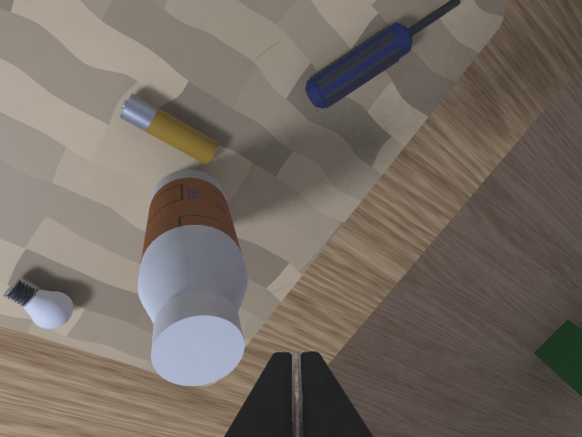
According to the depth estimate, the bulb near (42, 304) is 221 mm from the camera.
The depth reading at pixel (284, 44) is 212 mm.
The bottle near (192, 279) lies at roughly 138 mm from the camera.
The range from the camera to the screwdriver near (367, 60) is 209 mm.
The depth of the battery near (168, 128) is 201 mm.
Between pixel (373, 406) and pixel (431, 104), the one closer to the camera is pixel (431, 104).
